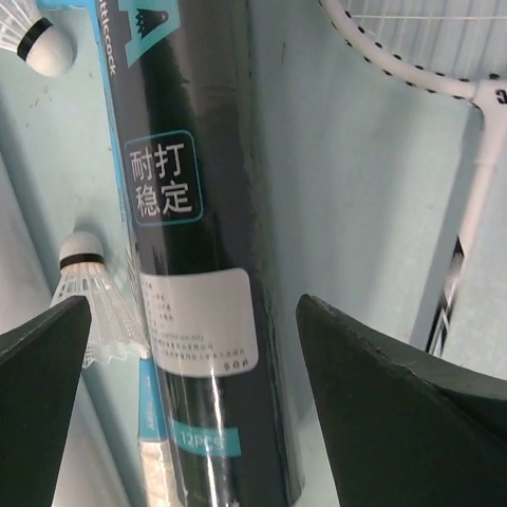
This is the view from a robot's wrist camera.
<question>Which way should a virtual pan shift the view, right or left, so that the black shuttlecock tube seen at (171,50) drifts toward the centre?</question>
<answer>left</answer>
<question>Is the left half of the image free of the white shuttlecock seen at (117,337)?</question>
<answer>no</answer>
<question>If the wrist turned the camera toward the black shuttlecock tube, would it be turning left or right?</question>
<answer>left</answer>
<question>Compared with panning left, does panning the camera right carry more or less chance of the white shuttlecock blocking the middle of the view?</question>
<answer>less</answer>
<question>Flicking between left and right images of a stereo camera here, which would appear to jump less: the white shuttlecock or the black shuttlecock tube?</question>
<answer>the white shuttlecock</answer>
